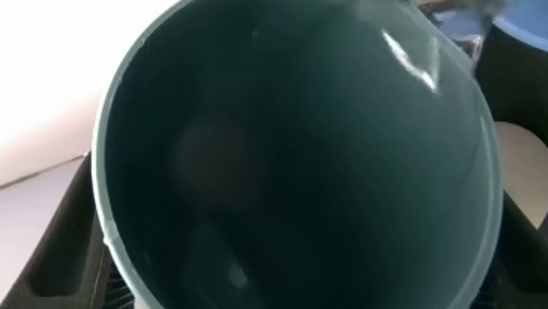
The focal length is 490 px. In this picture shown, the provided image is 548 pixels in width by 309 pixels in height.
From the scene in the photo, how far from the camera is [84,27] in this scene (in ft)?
1.328

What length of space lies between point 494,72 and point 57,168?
1.468ft

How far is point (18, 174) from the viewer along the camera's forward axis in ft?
1.646

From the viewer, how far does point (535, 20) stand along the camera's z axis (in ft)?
0.451

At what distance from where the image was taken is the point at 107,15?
40.8 centimetres

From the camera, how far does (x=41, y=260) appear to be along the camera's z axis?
0.082 metres

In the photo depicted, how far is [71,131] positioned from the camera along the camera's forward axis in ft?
1.629

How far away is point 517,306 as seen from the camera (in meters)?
0.080

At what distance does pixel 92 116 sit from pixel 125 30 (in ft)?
0.361

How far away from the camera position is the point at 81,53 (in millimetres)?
426

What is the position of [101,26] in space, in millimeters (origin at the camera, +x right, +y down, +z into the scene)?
(-151, -112, 414)

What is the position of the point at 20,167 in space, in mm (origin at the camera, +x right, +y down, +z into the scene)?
(-270, 13, 494)

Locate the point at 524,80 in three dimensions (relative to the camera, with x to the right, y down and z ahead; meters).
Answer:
(0.119, -0.035, 0.243)

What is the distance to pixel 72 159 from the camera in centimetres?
53.3
